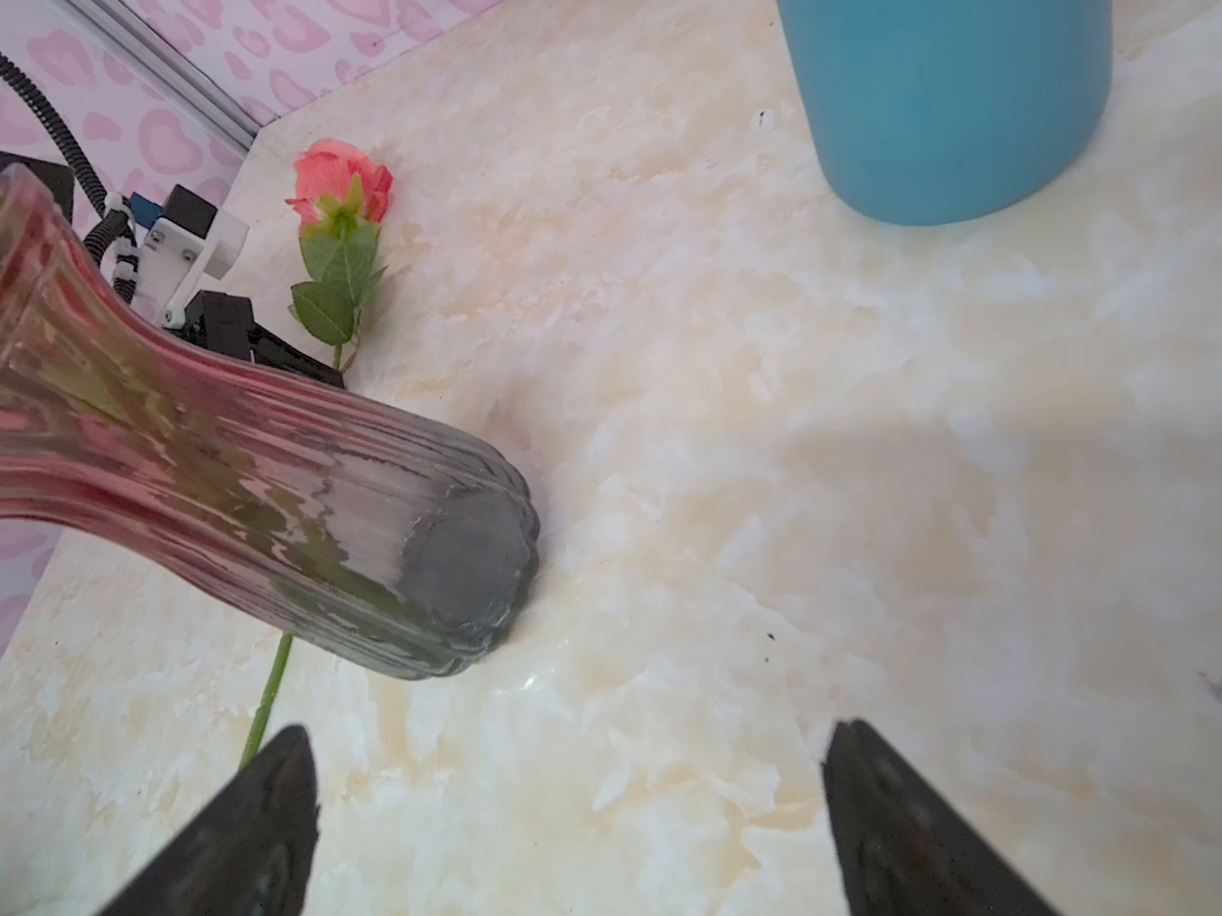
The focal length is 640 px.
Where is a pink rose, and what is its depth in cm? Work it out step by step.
Location: (335, 160)
Endpoints: (297, 183), (392, 179)
Apparent span = √((392 - 297)² + (183 - 179)²) = 95 px
Actual span ≈ 7.2 cm
Depth = focal length · actual span / apparent span = 640 · 7.2 / 95 = 48.5 cm
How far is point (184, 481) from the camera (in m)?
0.18
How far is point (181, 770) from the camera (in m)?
0.37
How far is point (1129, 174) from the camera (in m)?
0.22
